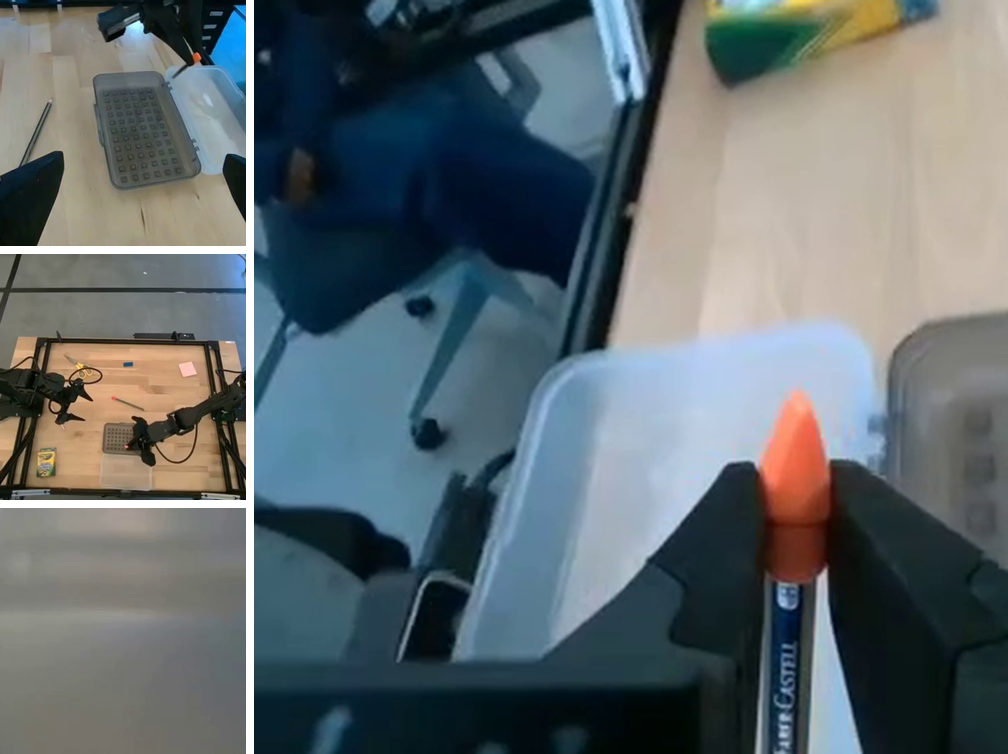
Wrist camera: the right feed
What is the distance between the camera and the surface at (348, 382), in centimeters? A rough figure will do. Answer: The surface at (348, 382) sits about 189 cm away.
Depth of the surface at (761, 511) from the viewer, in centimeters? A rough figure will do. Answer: Close to 9 cm.
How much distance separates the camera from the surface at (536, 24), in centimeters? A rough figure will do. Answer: About 54 cm from the camera.
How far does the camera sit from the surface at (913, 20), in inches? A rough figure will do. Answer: Around 14 in.
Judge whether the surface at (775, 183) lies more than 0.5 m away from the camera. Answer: no
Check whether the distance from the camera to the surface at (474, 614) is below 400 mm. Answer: yes
